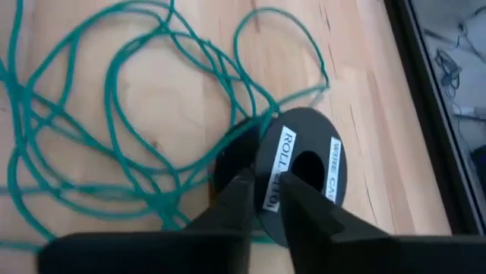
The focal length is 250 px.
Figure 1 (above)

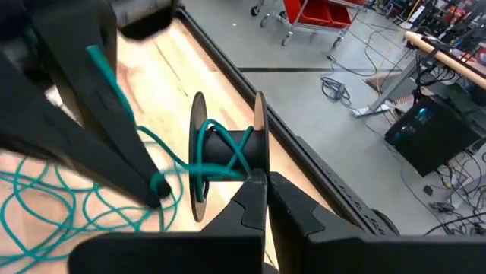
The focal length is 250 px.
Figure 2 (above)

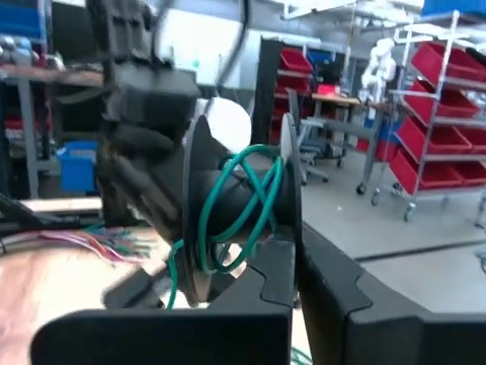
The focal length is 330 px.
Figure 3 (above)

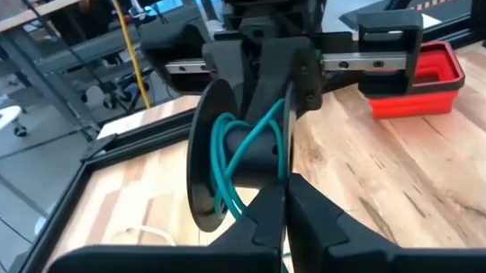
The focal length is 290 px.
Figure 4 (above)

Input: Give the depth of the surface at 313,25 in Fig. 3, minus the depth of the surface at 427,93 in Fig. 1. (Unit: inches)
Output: 195 inches
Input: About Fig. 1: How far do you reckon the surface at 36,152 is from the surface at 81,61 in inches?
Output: 2 inches
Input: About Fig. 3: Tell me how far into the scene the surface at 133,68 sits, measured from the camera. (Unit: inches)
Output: 11 inches
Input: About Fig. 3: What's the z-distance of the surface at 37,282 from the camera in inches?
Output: 19 inches
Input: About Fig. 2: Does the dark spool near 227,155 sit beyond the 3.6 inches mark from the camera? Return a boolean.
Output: true
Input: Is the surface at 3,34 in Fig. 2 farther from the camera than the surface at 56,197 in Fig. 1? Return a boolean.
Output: false
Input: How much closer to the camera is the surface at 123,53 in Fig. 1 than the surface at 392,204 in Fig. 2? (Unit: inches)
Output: 58 inches
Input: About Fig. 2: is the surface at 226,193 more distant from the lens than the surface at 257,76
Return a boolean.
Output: false
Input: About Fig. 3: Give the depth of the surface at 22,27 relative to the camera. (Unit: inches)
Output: 136 inches
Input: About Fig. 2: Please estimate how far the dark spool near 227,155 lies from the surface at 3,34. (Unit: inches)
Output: 4 inches
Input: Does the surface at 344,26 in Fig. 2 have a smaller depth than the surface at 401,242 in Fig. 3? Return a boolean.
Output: false
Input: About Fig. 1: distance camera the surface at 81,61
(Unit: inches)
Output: 5 inches
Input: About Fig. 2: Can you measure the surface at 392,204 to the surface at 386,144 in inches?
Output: 28 inches
